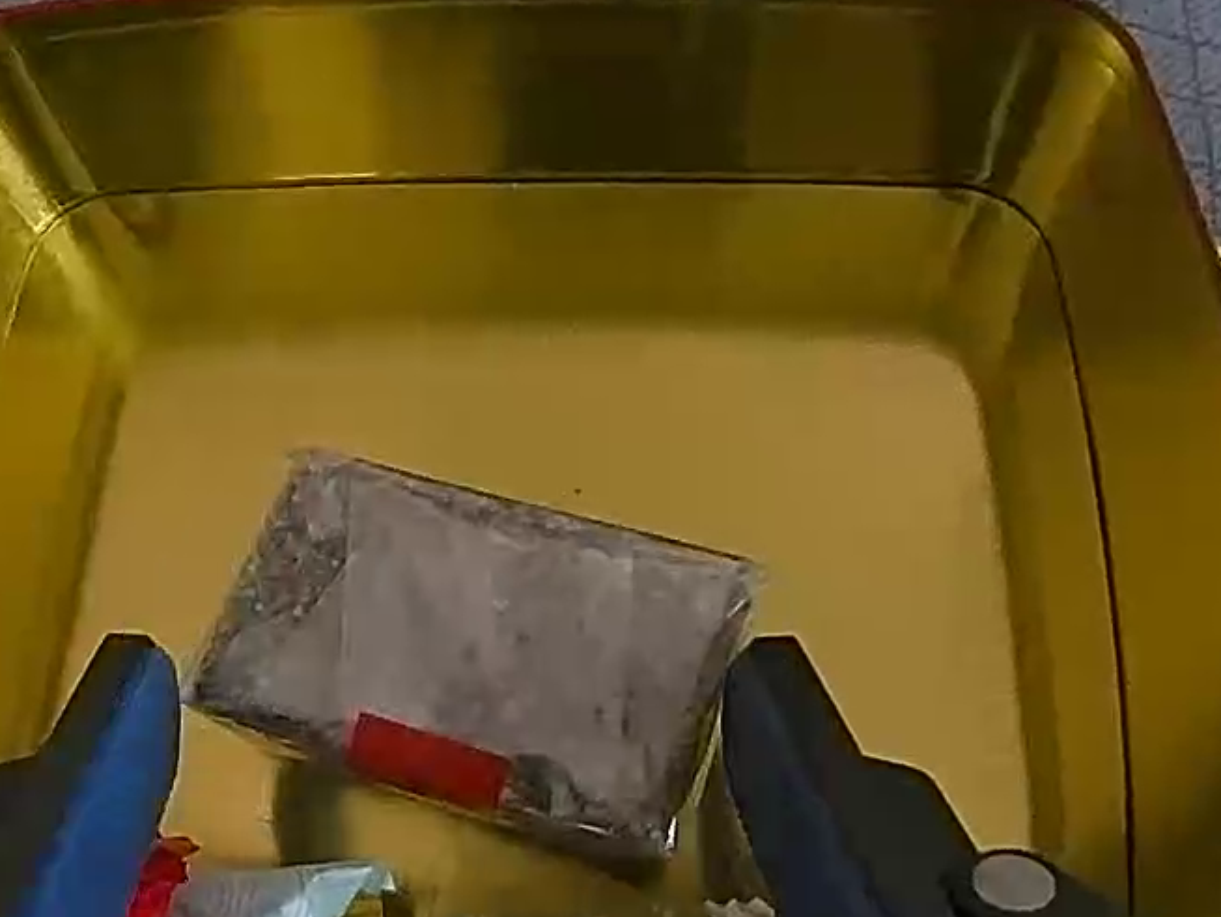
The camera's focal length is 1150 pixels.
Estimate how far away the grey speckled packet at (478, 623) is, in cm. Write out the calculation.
Physical size ≈ 3.5 cm
Opposite edges: (420, 794), (521, 501)
Apparent size = √((521 − 420)² + (794 − 501)²) = 310 px
Depth = focal length × physical size ÷ apparent size = 1150 × 3.5 ÷ 310 = 13.0 cm
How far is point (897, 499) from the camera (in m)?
0.15
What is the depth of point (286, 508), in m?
0.14
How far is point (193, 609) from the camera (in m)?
0.16
